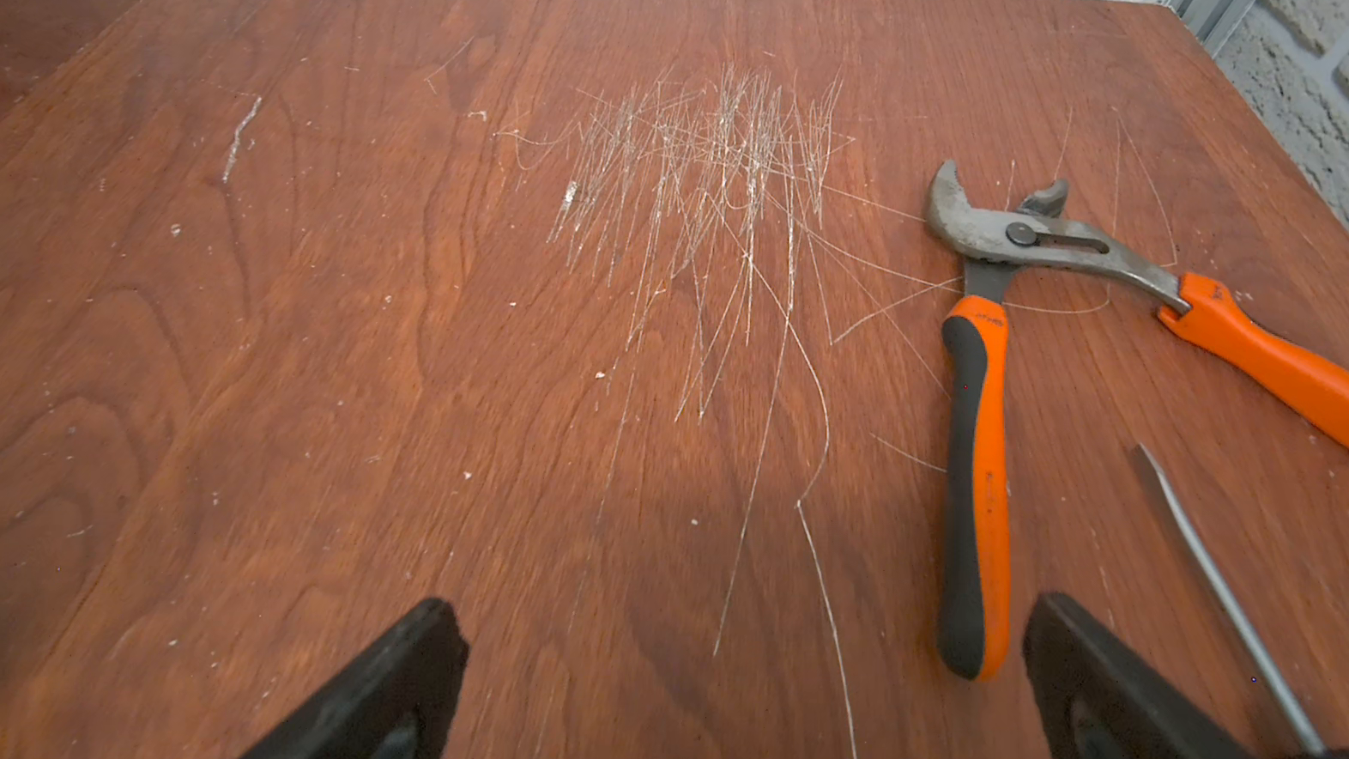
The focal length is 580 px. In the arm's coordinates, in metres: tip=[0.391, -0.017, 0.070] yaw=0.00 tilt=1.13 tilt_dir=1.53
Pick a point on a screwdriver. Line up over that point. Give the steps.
Screwdriver: pixel (1226, 600)
Going straight down, the gripper lands at: (734, 683)
Offset right in the image ≈ 0.134 m
Offset up in the image ≈ 0.020 m
Image right, in the arm's axes = (cos(yaw), sin(yaw)) = (cos(0.00), sin(0.00)) = (1.000, 0.000)
Image up, in the arm's axes = (-sin(yaw), cos(yaw)) = (0.000, 1.000)
Move = offset right × image right + offset up × image up = 0.134 × (1.000, 0.000) + 0.020 × (0.000, 1.000) = (0.134, 0.020) m
New position = tip + move = (0.391, -0.017) + (0.134, 0.020) = (0.525, 0.003) m
Distance to move = √(0.134² + 0.020²) = 0.135 m
Lined up already (within 0.02 m)? 0.135 ≥ 0.02, so no
